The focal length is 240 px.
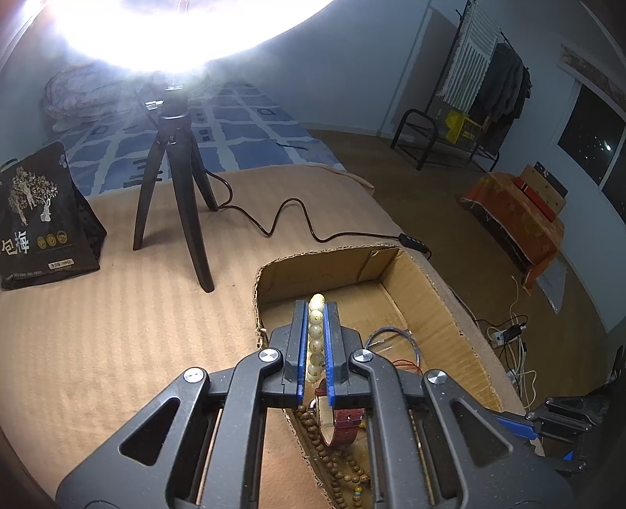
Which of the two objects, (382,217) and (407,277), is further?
(382,217)

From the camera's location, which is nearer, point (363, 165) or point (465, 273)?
point (465, 273)

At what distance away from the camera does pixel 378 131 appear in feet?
6.118

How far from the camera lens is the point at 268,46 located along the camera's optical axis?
1.037 meters

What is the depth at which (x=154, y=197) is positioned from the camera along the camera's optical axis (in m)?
0.313

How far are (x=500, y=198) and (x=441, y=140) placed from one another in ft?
2.328

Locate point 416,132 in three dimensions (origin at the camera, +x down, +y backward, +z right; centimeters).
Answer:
(-108.4, -196.1, 97.5)

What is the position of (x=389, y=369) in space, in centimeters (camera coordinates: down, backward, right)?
(4.1, -7.0, 2.5)

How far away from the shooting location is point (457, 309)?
31.6 centimetres

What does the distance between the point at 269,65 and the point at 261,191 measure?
1.271m

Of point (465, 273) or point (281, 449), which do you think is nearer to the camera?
point (281, 449)

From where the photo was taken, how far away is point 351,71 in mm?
1357

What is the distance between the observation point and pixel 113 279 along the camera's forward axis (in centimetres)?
21.0

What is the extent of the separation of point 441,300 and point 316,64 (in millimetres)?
1609

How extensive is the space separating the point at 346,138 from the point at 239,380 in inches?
72.03

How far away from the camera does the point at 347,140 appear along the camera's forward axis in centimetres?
162.8

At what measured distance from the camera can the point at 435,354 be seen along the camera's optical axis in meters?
0.222
